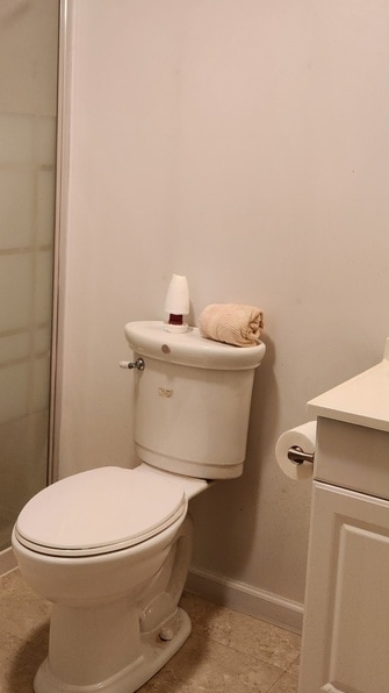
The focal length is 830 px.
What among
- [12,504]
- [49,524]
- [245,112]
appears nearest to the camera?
[49,524]

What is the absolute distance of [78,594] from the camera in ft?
6.14

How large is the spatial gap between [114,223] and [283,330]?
2.17ft

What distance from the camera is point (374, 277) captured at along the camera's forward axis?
6.93 ft

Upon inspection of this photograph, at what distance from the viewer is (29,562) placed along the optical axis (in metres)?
1.84

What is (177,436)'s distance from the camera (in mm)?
2280

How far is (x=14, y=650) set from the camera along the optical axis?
2223mm

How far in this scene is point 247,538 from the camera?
2456 millimetres

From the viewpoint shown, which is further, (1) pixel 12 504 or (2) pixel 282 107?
(1) pixel 12 504

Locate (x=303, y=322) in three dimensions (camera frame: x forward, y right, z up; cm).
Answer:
(225, 29, 7)

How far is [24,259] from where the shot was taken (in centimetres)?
257

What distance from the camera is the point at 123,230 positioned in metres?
2.54

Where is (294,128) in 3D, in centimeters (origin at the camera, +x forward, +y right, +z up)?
(217, 27, 58)

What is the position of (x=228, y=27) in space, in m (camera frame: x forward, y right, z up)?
(2.23, 0.09, 0.88)

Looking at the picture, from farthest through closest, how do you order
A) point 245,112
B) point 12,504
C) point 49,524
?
point 12,504
point 245,112
point 49,524

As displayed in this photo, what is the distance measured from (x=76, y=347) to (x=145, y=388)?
49 cm

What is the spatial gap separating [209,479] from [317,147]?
94 cm

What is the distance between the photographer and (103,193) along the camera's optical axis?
2.57m

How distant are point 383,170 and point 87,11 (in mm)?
1091

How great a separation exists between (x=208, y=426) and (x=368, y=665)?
0.73m

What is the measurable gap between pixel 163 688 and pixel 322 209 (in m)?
1.28

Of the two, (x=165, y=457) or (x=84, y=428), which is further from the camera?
(x=84, y=428)

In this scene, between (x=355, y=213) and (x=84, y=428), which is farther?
(x=84, y=428)
